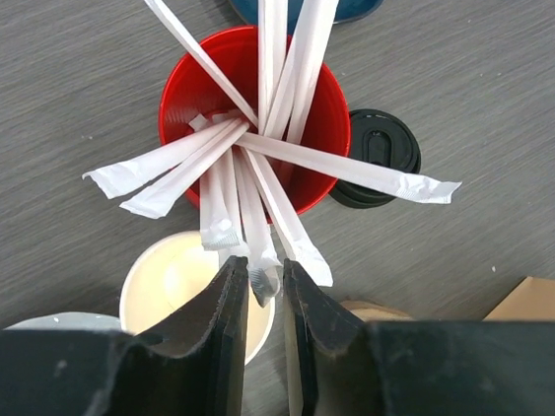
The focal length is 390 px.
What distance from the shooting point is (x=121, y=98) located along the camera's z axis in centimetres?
34.1

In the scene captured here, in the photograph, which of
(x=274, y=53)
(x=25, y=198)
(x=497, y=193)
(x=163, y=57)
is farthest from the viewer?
(x=497, y=193)

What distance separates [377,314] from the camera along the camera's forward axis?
0.307 m

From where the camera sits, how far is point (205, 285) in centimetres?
33.1

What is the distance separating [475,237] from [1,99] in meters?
0.461

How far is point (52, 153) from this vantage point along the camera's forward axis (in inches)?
12.90

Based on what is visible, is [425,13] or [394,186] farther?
[425,13]

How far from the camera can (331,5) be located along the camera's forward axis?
179mm

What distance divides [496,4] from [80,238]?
48.0 cm

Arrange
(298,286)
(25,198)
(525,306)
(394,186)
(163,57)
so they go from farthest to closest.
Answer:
1. (525,306)
2. (163,57)
3. (25,198)
4. (394,186)
5. (298,286)

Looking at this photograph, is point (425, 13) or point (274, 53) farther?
point (425, 13)

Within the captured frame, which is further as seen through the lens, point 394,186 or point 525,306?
point 525,306

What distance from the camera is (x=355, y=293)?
1.224 feet

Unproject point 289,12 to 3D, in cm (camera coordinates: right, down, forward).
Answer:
(1.1, -18.0, 36.0)

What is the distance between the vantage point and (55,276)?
32.3 centimetres

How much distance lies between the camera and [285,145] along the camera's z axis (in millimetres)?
239

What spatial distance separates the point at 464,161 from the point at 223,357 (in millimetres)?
395

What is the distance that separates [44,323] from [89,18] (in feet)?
0.851

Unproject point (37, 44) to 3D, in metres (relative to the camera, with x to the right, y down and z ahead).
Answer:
(-0.206, -0.140, 0.330)

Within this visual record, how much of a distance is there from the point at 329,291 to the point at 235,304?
11.14 inches

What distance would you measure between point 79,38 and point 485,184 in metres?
0.415

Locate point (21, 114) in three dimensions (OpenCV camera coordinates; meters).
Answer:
(-0.217, -0.079, 0.324)

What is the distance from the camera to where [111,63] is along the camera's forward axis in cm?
34.0
